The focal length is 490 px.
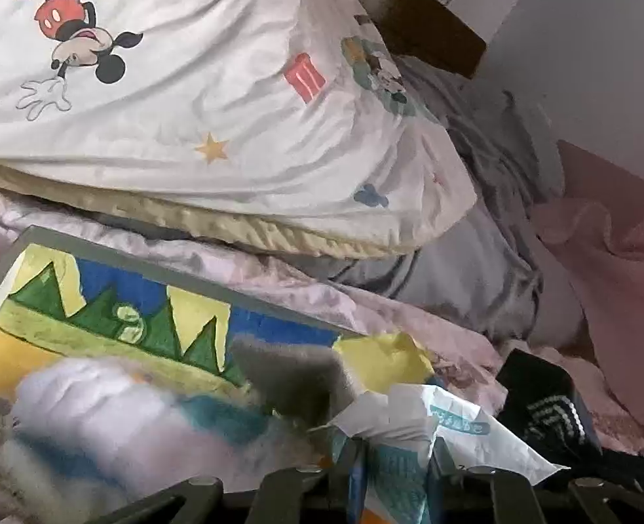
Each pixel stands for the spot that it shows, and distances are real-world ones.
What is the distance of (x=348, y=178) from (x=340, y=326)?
135 mm

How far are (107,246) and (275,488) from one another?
31.8 cm

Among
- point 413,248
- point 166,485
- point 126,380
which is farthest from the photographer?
point 413,248

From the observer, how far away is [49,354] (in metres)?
0.276

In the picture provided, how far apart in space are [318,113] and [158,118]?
146 mm

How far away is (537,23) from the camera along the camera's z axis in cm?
124.4

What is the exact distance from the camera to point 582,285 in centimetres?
81.2

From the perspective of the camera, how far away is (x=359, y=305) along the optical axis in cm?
47.6

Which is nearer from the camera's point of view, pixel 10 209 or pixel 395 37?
pixel 10 209

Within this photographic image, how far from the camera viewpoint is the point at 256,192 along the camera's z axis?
15.77 inches

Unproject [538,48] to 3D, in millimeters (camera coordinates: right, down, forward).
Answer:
(593, -642, 1227)

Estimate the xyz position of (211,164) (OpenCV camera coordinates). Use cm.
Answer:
(-8.9, -7.8, 38.1)

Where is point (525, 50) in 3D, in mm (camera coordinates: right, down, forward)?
(566, -644, 1260)

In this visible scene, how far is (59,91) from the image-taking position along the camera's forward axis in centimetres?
30.7

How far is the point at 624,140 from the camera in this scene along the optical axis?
0.972 metres

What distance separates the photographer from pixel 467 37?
1.287 meters

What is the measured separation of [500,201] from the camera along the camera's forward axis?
0.768 meters

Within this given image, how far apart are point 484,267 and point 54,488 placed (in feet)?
1.743

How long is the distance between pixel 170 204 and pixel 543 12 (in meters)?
1.350

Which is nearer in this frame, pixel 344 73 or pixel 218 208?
pixel 218 208

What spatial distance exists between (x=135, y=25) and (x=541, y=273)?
61.3 cm

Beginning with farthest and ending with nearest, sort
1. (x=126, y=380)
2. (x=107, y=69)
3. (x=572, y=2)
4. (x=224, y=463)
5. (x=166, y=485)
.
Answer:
(x=572, y=2) > (x=107, y=69) > (x=126, y=380) > (x=224, y=463) > (x=166, y=485)

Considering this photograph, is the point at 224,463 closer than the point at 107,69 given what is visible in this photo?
Yes
